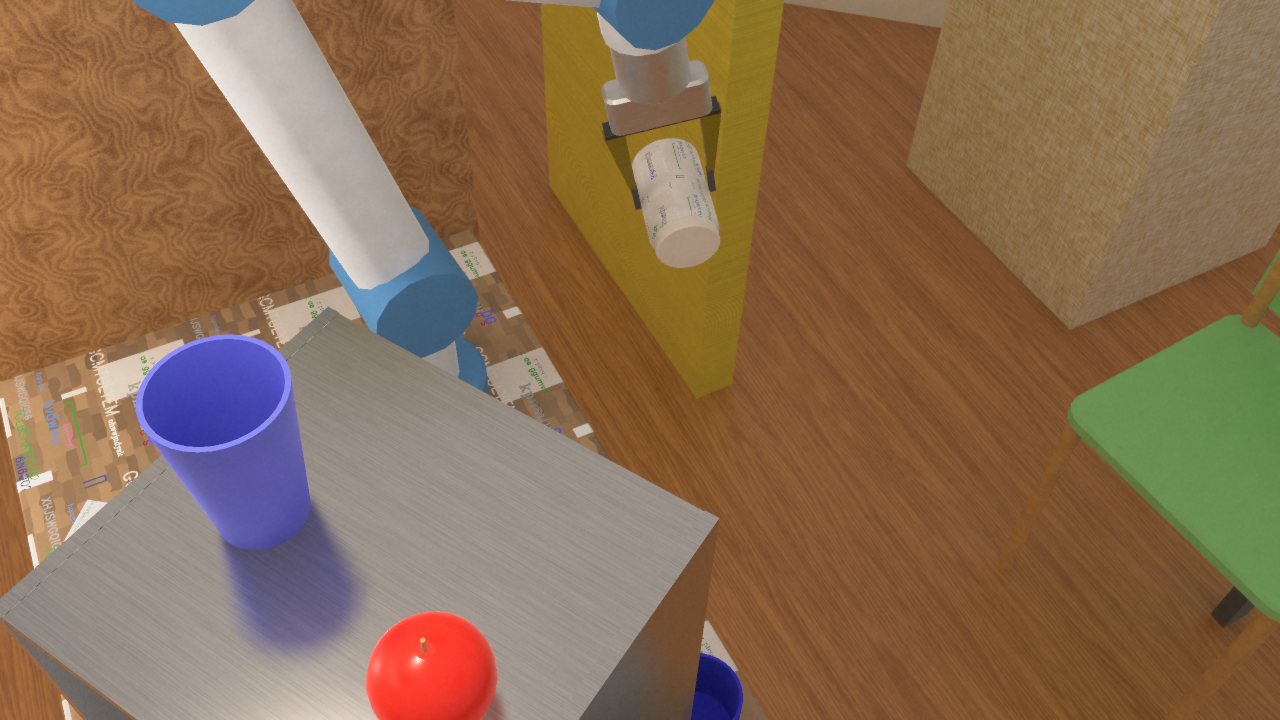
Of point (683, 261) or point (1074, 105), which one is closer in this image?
point (683, 261)

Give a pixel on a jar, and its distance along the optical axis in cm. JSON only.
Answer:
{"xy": [676, 203], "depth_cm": 121.8}

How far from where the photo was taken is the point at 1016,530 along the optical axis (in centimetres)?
203.9

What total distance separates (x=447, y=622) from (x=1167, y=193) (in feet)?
6.948

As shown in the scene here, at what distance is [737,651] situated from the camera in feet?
6.589

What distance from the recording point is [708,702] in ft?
3.399

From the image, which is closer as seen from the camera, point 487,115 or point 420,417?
point 420,417

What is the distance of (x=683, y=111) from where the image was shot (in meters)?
1.136

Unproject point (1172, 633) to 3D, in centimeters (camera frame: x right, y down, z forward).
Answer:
(94.8, 48.7, 205.1)

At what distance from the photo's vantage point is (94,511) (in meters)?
1.108

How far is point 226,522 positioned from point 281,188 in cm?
72.8

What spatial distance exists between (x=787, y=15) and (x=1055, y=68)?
3.734 feet

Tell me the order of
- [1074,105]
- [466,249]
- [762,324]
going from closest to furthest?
1. [466,249]
2. [1074,105]
3. [762,324]

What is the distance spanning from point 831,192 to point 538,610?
90.71 inches

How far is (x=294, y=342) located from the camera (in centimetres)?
72.1

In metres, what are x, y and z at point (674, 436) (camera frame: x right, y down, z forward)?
(0.069, 0.153, 2.304)

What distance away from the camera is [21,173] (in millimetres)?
1099

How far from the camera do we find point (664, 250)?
1228mm
